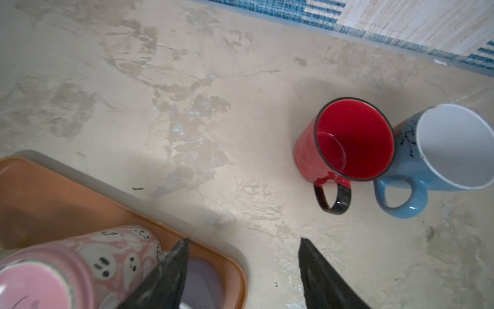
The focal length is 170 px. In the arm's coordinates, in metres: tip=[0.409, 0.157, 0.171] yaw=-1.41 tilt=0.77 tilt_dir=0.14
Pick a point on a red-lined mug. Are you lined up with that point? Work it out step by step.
Red-lined mug: pixel (343, 150)
Going straight down, the gripper lands at: (240, 227)
Error right in the picture ~ 0.156 m
Error up in the picture ~ 0.100 m
Picture right, in the arm's axes = (cos(yaw), sin(yaw)) = (cos(-1.41), sin(-1.41)) = (0.160, -0.987)
Picture up, in the arm's axes = (-sin(yaw), cos(yaw)) = (0.987, 0.160)
Move = error right * picture right + error up * picture up = 0.156 * (0.160, -0.987) + 0.100 * (0.987, 0.160) = (0.124, -0.138) m
Goal = tip + move = (0.409, 0.157) + (0.124, -0.138) = (0.533, 0.019) m
Distance to move = sqrt(0.124**2 + (-0.138)**2) = 0.186 m
Lined up (within 0.02 m)? 0.186 >= 0.02, so no
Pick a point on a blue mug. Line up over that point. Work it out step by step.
Blue mug: pixel (445, 138)
Going straight down, the gripper lands at: (240, 227)
Error right in the picture ~ 0.244 m
Error up in the picture ~ 0.095 m
Picture right, in the arm's axes = (cos(yaw), sin(yaw)) = (cos(-1.41), sin(-1.41)) = (0.160, -0.987)
Picture up, in the arm's axes = (-sin(yaw), cos(yaw)) = (0.987, 0.160)
Move = error right * picture right + error up * picture up = 0.244 * (0.160, -0.987) + 0.095 * (0.987, 0.160) = (0.133, -0.226) m
Goal = tip + move = (0.409, 0.157) + (0.133, -0.226) = (0.542, -0.069) m
Distance to move = sqrt(0.133**2 + (-0.226)**2) = 0.262 m
Lined up before moving (within 0.02 m)? 0.262 >= 0.02, so no
